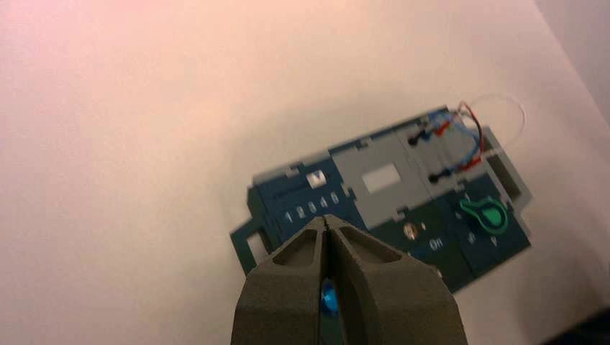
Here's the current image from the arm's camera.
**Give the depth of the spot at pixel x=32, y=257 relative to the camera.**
36.9 cm.

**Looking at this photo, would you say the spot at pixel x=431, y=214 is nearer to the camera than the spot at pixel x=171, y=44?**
Yes.

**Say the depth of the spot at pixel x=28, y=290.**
35.9 cm.

